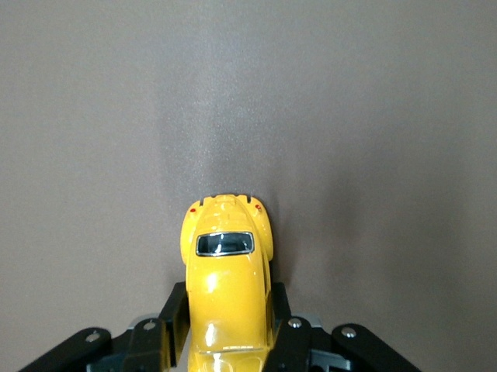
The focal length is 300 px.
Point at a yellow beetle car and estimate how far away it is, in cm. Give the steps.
Pixel: (227, 238)
Opposite edges: (186, 283), (270, 282)
Apparent span = √((270 − 186)² + (283 − 282)²) = 84 px
Physical span ≈ 3.7 cm
Depth = focal length × physical span / apparent span = 300 × 3.7 / 84 = 13.2 cm
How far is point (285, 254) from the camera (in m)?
0.163
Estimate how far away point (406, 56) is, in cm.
15.1
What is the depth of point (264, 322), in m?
0.127
